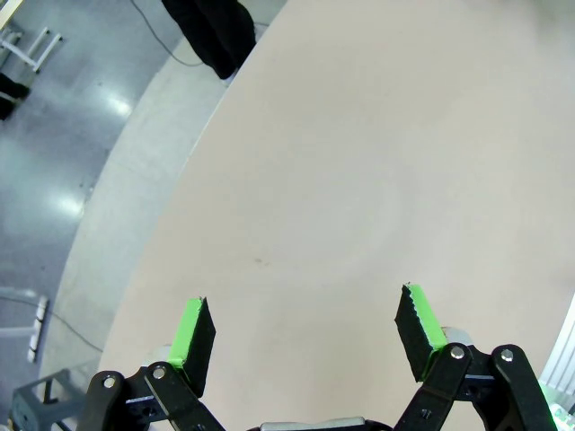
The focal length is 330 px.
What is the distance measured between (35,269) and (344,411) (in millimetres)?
2117

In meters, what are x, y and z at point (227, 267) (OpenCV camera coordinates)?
(-0.081, 0.063, 0.435)

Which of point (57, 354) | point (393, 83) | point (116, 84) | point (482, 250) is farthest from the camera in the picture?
point (116, 84)

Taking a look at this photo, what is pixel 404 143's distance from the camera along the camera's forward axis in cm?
41.3

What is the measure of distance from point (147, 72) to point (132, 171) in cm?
64.0

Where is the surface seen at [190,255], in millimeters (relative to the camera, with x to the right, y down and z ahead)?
(-137, 50, 449)

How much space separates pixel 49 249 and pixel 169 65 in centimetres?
132.8

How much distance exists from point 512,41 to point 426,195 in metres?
0.34

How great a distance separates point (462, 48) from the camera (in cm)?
41.6

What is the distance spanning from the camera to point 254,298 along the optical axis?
0.42 m

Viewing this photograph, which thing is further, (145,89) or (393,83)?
(145,89)

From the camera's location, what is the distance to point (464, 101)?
15.89 inches

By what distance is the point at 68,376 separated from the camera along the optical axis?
4.826 ft

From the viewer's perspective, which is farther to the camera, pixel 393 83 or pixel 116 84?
pixel 116 84

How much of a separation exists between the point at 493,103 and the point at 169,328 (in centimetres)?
58.0

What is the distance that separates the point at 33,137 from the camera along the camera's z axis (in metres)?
1.86

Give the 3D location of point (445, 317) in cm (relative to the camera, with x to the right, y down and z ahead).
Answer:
(19.8, 12.2, 36.5)

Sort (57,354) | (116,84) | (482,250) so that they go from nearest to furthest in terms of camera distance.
(482,250), (57,354), (116,84)

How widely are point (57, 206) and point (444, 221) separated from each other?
81.39 inches

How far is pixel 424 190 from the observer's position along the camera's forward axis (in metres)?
0.40

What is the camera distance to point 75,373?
1464 mm

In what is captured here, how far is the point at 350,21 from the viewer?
46.2 centimetres

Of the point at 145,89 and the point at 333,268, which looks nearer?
the point at 333,268
